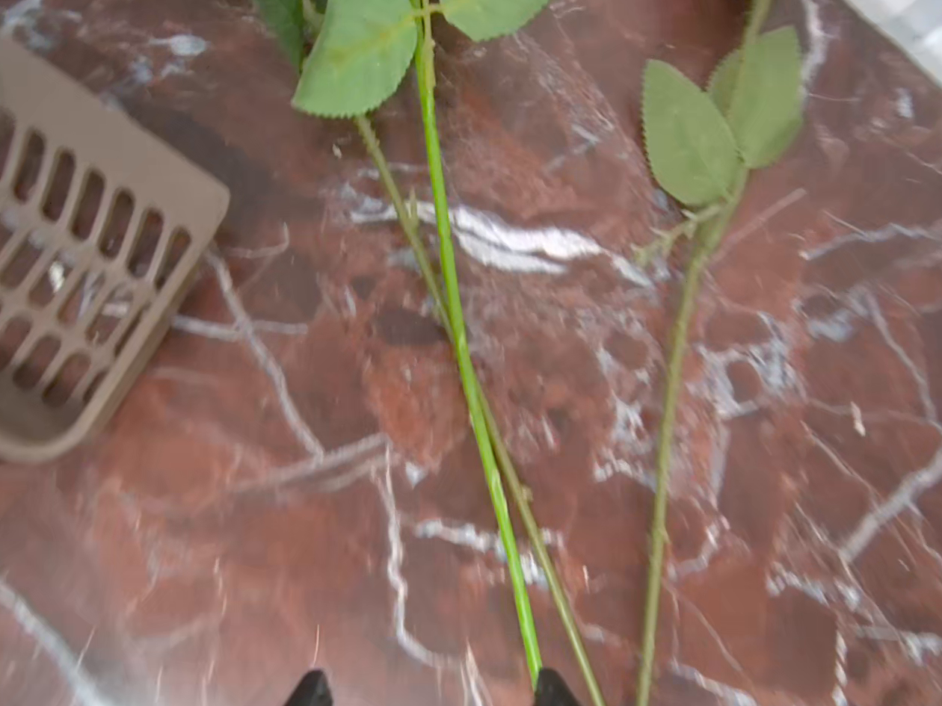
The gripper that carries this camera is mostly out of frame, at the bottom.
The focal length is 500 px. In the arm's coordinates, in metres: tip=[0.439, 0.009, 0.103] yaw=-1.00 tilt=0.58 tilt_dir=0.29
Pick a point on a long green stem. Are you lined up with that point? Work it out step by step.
Long green stem: at (710, 236)
Going straight down, the gripper lands at: (380, 586)
Error right in the picture ≈ 0.140 m
Error up in the picture ≈ 0.131 m
Picture right, in the arm's axes = (cos(yaw), sin(yaw)) = (cos(-1.00), sin(-1.00)) = (0.540, -0.841)
Picture up, in the arm's axes = (-sin(yaw), cos(yaw)) = (0.841, 0.540)
Move = error right * picture right + error up * picture up = 0.140 * (0.540, -0.841) + 0.131 * (0.841, 0.540) = (0.186, -0.047) m
Target = tip + move = (0.439, 0.009) + (0.186, -0.047) = (0.625, -0.038) m
Length of the move = sqrt(0.186^2 + (-0.047)^2) = 0.192 m
Lined up (within 0.02 m)? 0.192 >= 0.02, so no
